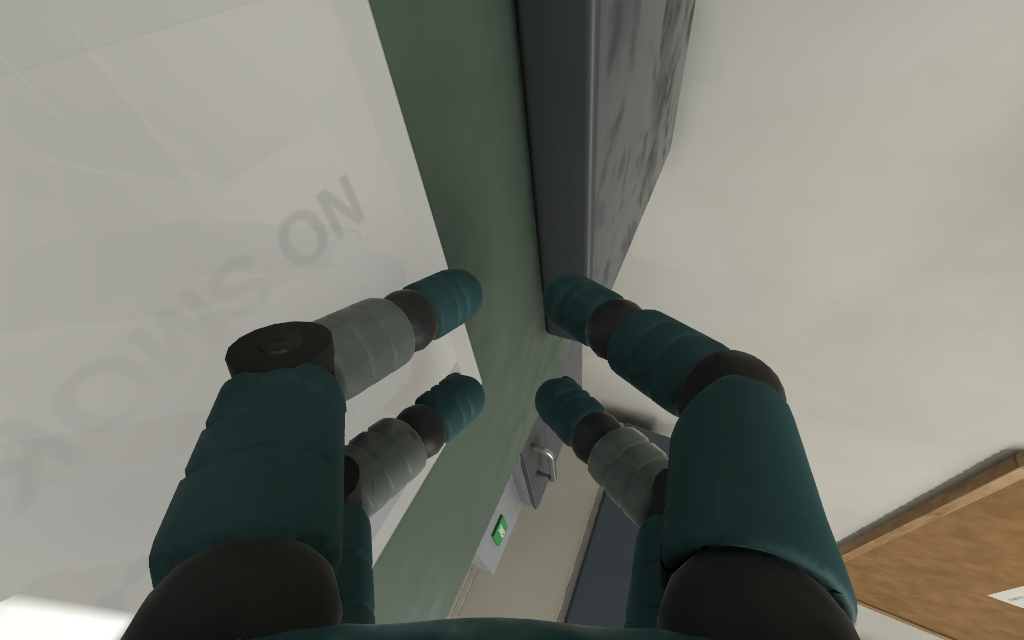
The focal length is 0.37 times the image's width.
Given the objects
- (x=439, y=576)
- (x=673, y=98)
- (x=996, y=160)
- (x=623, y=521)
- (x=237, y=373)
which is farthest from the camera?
(x=623, y=521)

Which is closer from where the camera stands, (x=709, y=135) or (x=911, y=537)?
(x=709, y=135)

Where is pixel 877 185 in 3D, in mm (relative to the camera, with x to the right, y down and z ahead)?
(413, -152, 456)

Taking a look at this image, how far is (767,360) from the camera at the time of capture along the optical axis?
0.707 metres

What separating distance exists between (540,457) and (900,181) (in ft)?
1.865

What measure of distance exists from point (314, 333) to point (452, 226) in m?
0.069

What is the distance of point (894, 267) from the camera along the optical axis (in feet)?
1.674

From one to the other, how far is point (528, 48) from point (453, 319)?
0.341 ft

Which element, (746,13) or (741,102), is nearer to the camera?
(746,13)

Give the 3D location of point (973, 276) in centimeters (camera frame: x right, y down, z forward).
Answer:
(54.9, -5.2, 48.0)

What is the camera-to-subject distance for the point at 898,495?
32.06 inches

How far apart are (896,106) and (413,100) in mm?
529

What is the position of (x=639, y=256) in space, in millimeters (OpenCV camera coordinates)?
(210, -105, 664)

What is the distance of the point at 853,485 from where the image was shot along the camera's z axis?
0.852 meters

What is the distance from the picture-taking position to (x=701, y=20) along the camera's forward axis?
0.419 meters

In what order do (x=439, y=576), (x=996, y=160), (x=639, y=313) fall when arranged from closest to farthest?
(x=639, y=313) → (x=439, y=576) → (x=996, y=160)

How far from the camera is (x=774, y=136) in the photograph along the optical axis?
1.523 ft

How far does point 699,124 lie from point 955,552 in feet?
3.507

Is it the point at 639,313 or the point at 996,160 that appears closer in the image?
the point at 639,313

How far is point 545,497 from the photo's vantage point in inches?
35.29

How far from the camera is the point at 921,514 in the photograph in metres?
0.796

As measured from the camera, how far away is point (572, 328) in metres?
0.105

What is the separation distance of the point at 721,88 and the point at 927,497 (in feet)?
2.934
